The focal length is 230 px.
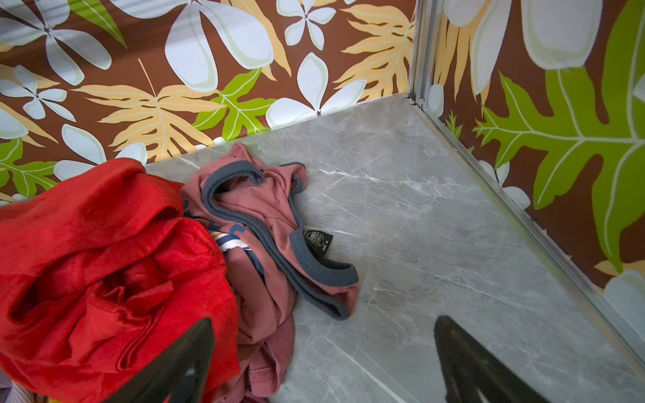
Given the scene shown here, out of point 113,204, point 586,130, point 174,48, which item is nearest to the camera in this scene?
point 113,204

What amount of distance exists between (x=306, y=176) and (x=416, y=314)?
0.240m

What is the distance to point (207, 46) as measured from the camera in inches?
15.67

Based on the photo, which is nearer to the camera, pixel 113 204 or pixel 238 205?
pixel 113 204

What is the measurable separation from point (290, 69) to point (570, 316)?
19.78 inches

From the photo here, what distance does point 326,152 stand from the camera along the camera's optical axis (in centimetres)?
40.4

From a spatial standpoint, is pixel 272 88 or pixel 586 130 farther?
pixel 272 88

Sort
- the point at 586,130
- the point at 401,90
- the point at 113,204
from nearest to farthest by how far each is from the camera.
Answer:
1. the point at 113,204
2. the point at 586,130
3. the point at 401,90

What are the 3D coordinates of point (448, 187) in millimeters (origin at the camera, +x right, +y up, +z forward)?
(171, 16, 307)

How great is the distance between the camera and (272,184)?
1.026 ft

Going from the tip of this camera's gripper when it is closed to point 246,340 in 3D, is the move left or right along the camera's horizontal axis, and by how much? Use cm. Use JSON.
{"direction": "left", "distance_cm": 6.8}

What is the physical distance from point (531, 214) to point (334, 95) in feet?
1.292

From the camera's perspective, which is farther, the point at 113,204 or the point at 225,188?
the point at 225,188

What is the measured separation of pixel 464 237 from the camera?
261mm

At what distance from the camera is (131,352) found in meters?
0.167

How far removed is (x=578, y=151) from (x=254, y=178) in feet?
1.150

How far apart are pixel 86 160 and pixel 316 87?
0.536 m

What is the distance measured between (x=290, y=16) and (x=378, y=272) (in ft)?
1.346

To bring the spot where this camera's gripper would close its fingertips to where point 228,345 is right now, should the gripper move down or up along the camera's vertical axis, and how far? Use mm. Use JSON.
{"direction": "down", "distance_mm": 55}

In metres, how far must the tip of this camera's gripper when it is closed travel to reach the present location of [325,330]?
0.154

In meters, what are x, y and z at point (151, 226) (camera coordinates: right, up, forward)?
(-0.152, -0.021, 0.202)

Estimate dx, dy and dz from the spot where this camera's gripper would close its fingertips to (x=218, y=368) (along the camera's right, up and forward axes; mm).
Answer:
(-76, -67, 74)

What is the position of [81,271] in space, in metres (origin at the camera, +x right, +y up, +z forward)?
(-0.171, -0.047, 0.161)

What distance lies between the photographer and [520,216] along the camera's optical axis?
0.315 m

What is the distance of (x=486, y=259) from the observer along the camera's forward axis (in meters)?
0.242

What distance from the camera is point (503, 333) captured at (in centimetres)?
20.1

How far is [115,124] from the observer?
46.4 cm
